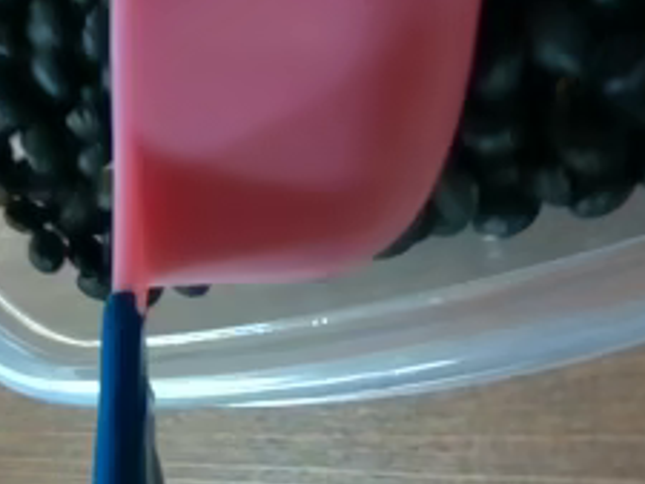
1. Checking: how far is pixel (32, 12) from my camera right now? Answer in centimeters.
15.9 centimeters from the camera.
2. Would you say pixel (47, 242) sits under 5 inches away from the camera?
No.
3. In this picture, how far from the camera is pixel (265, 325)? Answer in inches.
I'd say 5.7 inches.
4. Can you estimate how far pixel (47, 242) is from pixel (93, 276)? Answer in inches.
Estimated: 0.4 inches.
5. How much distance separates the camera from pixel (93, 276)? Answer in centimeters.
The depth is 17.0 centimeters.
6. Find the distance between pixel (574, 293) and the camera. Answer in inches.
4.6 inches or so.
